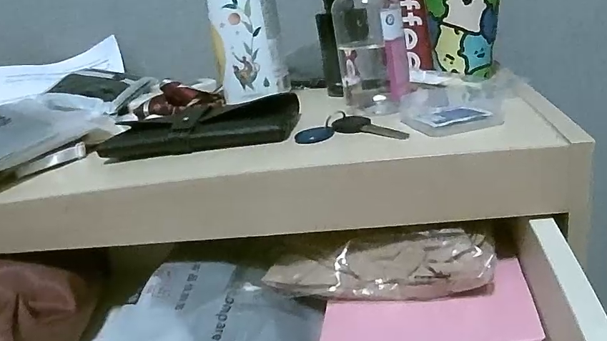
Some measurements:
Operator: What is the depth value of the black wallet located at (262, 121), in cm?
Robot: Maybe 40.5 centimetres.
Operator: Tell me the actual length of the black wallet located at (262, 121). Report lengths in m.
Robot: Around 0.164 metres, longest side.
